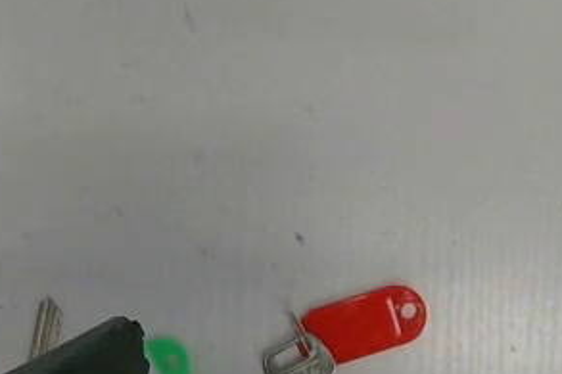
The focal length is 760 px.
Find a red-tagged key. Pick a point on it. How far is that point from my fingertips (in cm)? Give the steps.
Where the fingertips would meet: pixel (371, 330), depth ≈ 14.9 cm
Red-tagged key: pixel (380, 319), depth ≈ 27.5 cm
Ahead = object depth - fingertip depth = 27.5 - 14.9 = 12.6 cm
Right of the fingertips ≈ 0.3 cm
Down from the fingertips ≈ 1.1 cm
Distance = √(ahead² + right² + down²) = √(12.6² + 0.3² + 1.1²) = 12.7 cm
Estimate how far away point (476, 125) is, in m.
0.286
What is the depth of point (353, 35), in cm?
28.3
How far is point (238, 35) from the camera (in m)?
0.278
